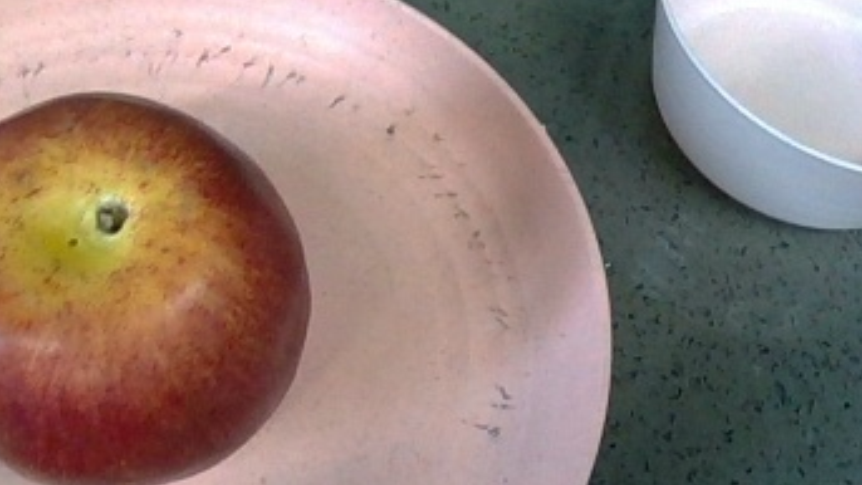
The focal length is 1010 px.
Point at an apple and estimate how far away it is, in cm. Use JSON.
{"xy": [101, 297], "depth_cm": 17.3}
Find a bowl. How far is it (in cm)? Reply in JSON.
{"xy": [855, 59], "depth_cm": 33.3}
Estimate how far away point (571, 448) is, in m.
0.227
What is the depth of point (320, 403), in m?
0.246
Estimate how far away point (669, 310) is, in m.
0.279
